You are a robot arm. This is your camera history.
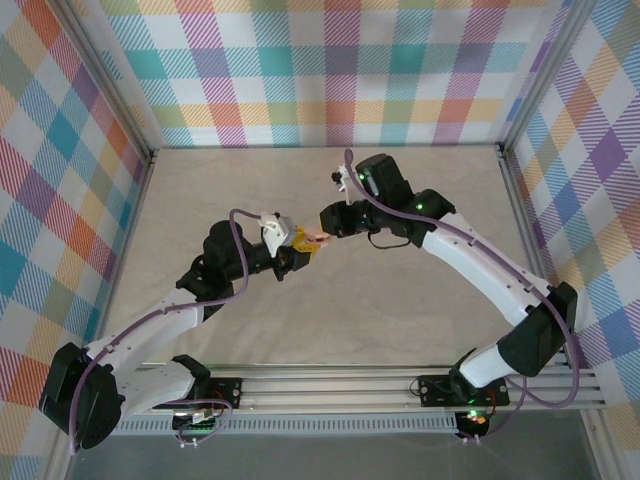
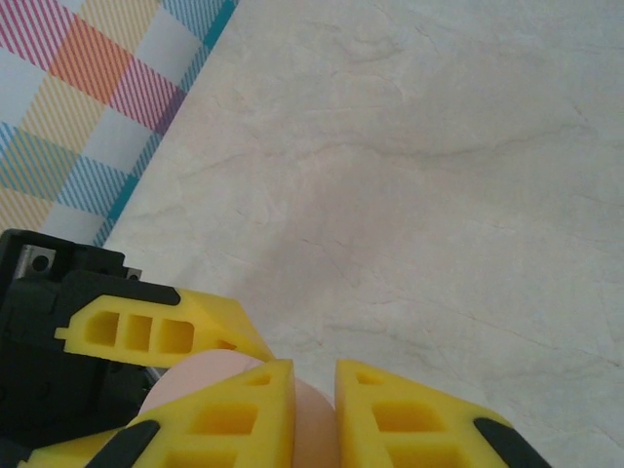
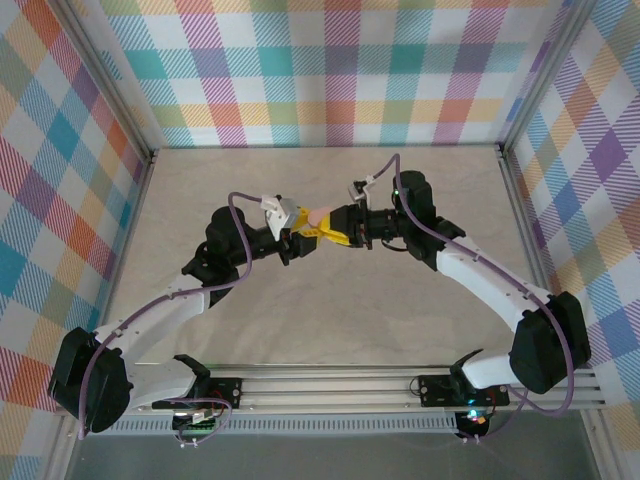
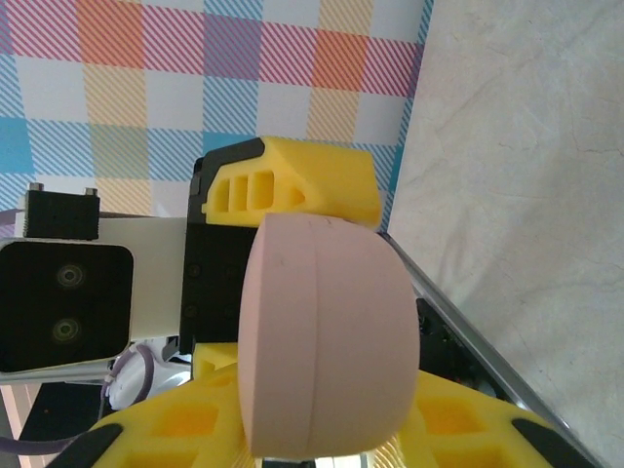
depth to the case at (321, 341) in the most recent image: 2 inches.
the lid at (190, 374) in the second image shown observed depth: 4 inches.
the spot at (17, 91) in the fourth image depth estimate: 22 inches.
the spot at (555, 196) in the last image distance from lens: 14 inches.
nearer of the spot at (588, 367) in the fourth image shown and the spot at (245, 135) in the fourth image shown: The spot at (588, 367) in the fourth image shown.
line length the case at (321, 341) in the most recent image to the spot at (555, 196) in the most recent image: 15 inches.
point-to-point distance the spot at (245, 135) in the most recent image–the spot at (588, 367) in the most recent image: 22 inches.
